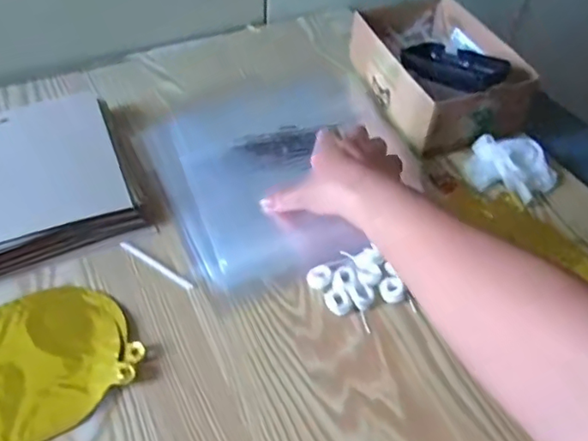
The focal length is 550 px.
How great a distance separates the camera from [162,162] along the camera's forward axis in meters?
0.55

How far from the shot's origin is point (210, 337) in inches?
16.76

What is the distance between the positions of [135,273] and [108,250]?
0.04 m

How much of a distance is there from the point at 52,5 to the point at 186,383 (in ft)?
1.82

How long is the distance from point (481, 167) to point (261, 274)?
0.25m

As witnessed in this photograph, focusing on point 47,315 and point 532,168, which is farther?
point 532,168

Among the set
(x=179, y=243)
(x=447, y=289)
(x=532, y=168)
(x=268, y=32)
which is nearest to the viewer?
(x=447, y=289)

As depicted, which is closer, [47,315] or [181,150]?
[47,315]

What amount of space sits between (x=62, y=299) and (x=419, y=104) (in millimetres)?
367

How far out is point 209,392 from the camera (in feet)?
1.30

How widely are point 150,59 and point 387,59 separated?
295 mm

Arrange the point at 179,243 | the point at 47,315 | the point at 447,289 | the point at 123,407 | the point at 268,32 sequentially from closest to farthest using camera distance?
the point at 447,289 < the point at 123,407 < the point at 47,315 < the point at 179,243 < the point at 268,32

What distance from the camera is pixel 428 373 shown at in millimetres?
412

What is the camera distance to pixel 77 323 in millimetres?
421

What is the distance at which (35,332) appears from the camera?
416mm

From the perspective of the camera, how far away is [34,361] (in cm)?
40.2

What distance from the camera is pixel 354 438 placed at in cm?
37.8

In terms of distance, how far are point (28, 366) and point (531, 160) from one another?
482 millimetres

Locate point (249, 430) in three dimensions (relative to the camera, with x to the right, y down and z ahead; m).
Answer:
(-0.031, 0.145, 0.380)

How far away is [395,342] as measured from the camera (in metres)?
0.43

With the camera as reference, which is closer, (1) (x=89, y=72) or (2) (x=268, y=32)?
(1) (x=89, y=72)

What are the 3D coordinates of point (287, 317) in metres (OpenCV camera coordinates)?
(-0.005, 0.078, 0.439)

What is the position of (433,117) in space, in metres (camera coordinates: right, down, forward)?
(0.133, -0.099, 0.525)
